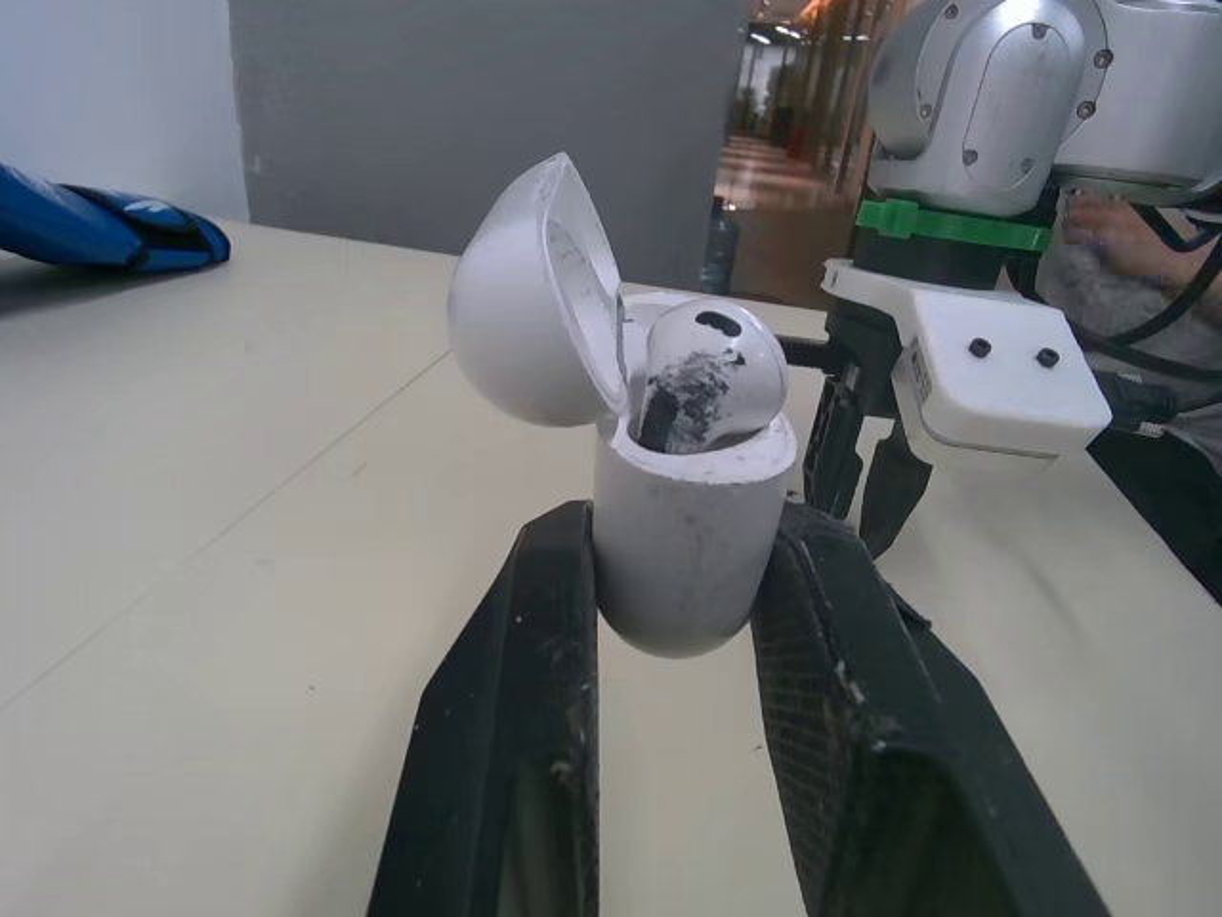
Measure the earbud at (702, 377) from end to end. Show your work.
Actual size: about 1.3 cm
Opposite edges: (648, 372), (785, 386)
Size in the image = sqrt((785 - 648)^2 + (386 - 372)^2) = 138 px
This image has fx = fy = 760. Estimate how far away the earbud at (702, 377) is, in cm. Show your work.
Depth = focal length * actual size / size in the image = 760 * 1.3 / 138 = 7.2 cm
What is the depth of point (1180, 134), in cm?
22.4
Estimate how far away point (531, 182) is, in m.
0.079
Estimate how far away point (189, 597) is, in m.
0.238
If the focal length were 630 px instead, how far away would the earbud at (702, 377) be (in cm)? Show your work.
Depth = focal length * actual size / size in the image = 630 * 1.3 / 138 = 5.9 cm
